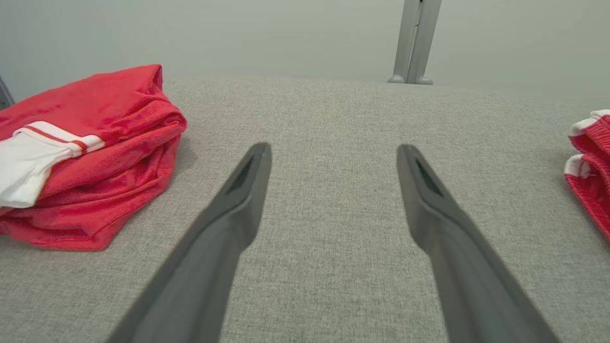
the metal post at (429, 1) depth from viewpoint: 593 millimeters
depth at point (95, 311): 184 millimeters
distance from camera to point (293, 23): 643 millimeters
